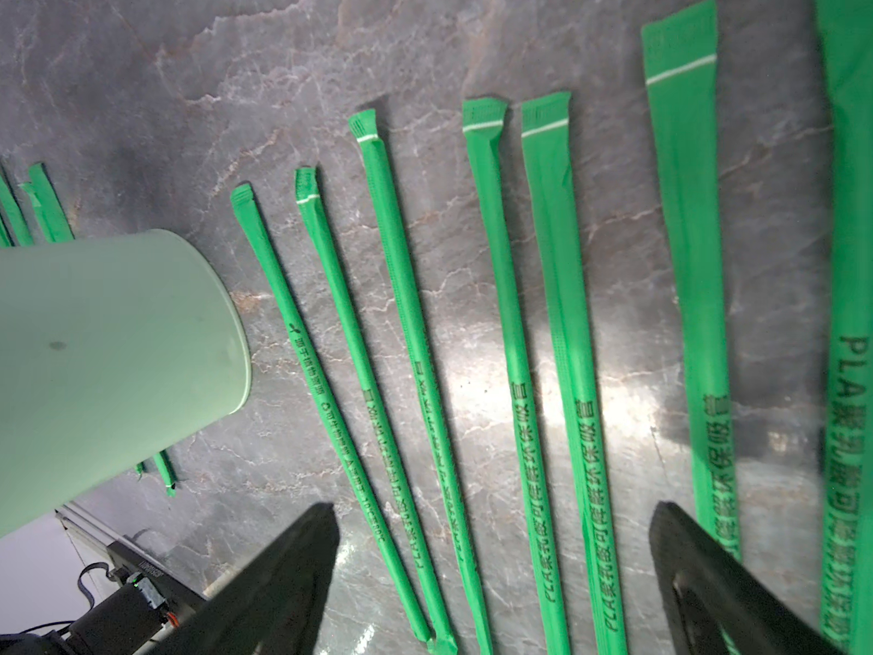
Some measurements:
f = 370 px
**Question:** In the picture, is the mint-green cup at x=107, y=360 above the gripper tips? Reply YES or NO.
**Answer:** YES.

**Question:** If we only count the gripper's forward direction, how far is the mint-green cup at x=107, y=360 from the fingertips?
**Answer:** Around 6.1 centimetres to go.

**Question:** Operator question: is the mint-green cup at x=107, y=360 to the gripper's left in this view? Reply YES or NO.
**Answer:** YES

